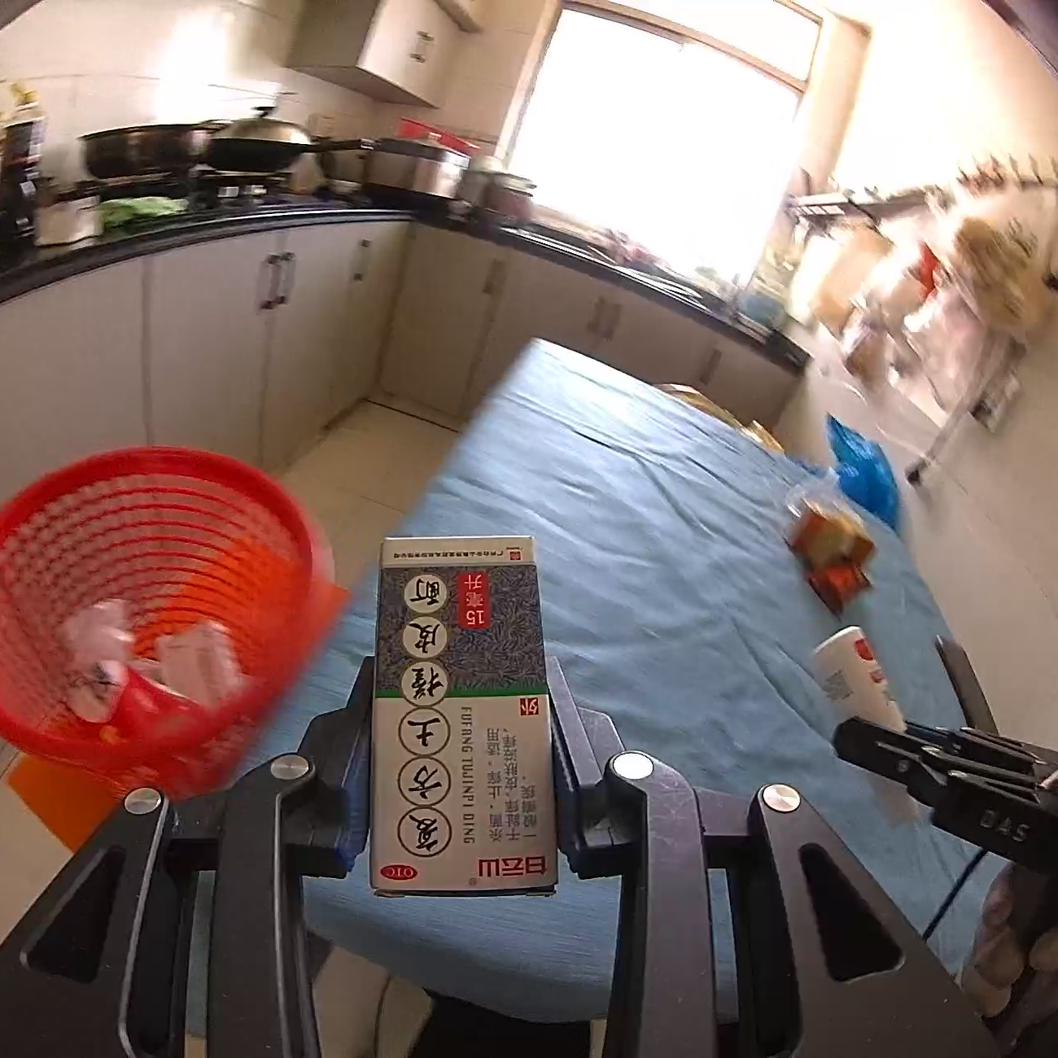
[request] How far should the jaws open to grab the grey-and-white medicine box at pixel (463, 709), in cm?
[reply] approx. 3.6 centimeters
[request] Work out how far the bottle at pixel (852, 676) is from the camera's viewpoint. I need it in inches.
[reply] approx. 6.2 inches
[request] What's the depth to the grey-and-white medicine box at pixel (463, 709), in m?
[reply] approx. 0.096 meters
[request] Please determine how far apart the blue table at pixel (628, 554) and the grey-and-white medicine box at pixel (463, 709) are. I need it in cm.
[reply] approx. 25.9 centimeters
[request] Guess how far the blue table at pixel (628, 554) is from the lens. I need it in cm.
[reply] approx. 32.7 centimeters
